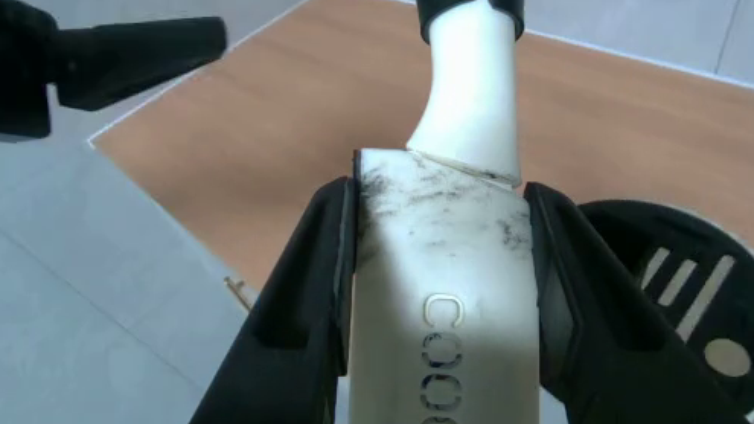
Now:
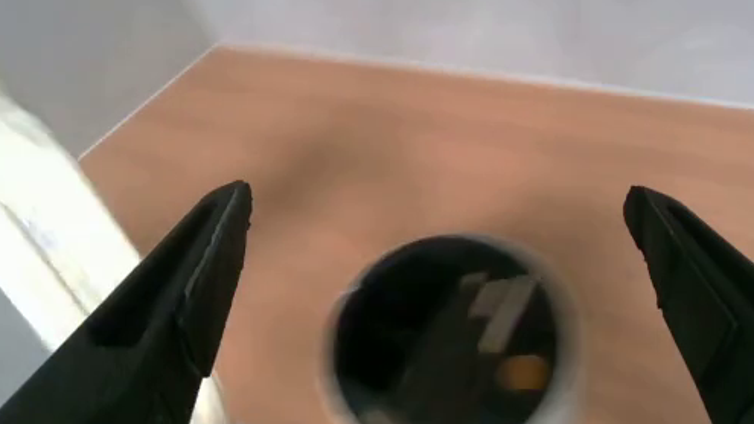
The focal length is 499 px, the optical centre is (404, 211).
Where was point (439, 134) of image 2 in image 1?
[568, 105]
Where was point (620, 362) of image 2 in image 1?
out of view
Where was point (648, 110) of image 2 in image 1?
out of view
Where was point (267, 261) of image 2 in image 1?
hidden
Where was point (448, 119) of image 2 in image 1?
[579, 91]
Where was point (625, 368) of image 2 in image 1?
out of view
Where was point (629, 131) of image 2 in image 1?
out of view
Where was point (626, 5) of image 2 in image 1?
out of view
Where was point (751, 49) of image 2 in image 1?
out of view
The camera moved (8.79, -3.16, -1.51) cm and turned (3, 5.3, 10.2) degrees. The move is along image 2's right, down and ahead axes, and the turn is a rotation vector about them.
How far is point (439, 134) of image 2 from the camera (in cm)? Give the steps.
Match in image 1: (568, 105)
Lens distortion: small
With the camera's turn undone = (568, 105) rotated by (-3, -5.3, -10.2) degrees = (499, 112)
Disparity in x = 499 - 439 = 60 px
Pixels from centre = 499 - 404 = 95 px
Depth = (focal length × move right - pixels from centre × move ahead) / disparity = (499 × 8.79 - 95 × (-1.51)) / 60 = (4386.21 - (-143.45)) / 60 = 4529.66 / 60 = 75.5 cm
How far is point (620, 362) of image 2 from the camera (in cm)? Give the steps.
Match in image 1: out of view, so can't triangulate
Depth ≈ 45.5 cm
